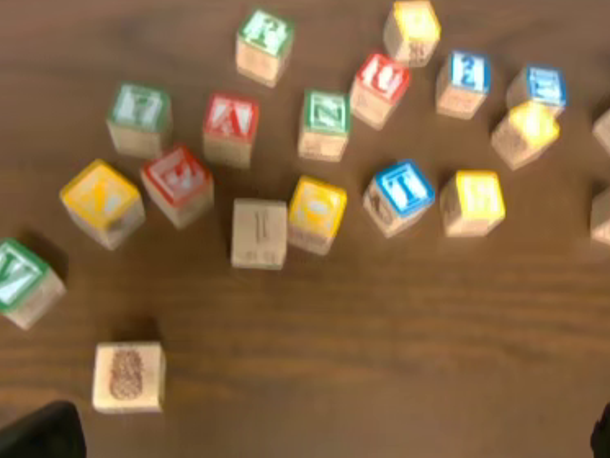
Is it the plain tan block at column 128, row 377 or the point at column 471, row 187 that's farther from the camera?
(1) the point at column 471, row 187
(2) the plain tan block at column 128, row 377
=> (1)
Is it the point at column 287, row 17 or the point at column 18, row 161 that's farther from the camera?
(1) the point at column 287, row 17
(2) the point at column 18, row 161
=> (1)
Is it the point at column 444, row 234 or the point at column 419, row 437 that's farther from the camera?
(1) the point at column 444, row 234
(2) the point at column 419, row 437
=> (1)
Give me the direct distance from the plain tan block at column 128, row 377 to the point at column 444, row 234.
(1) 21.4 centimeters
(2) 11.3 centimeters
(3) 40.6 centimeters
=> (1)
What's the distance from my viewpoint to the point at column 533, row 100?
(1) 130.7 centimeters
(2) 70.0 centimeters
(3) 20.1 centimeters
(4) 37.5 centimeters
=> (4)
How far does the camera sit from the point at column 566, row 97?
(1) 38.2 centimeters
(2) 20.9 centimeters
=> (1)
